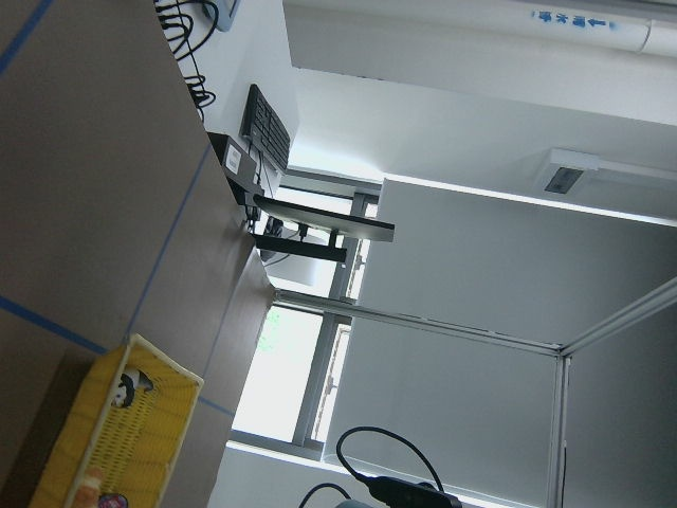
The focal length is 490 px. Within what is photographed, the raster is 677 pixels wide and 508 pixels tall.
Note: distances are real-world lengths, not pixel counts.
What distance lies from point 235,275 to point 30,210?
24.19 inches

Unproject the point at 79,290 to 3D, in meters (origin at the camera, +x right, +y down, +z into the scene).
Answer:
(-0.331, 0.044, 0.628)

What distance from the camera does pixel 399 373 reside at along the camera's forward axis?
227.0cm

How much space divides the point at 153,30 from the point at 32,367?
1.520 ft

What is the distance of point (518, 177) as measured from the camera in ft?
7.717

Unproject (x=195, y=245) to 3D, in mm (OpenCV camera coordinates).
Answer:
(-265, -21, 906)

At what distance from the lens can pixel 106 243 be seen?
0.658 m

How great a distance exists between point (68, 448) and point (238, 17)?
97.3cm

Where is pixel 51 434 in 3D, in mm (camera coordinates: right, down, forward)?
(-367, 228, 625)

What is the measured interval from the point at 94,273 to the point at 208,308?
382 millimetres

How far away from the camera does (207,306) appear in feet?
3.309

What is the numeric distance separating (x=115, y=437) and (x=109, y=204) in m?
0.391

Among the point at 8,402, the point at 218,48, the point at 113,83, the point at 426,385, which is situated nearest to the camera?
the point at 8,402

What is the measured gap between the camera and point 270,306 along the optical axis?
1400 millimetres

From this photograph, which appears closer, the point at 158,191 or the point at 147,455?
the point at 158,191

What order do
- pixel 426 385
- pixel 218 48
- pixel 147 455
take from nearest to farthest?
1. pixel 147 455
2. pixel 218 48
3. pixel 426 385

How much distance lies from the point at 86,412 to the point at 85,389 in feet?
0.106

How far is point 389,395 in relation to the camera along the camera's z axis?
88.18 inches

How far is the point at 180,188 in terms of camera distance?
82.6cm

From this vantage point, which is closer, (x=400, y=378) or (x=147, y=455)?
(x=147, y=455)

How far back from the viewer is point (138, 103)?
2.171ft

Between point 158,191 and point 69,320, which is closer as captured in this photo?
point 69,320

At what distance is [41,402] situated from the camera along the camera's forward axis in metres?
0.603
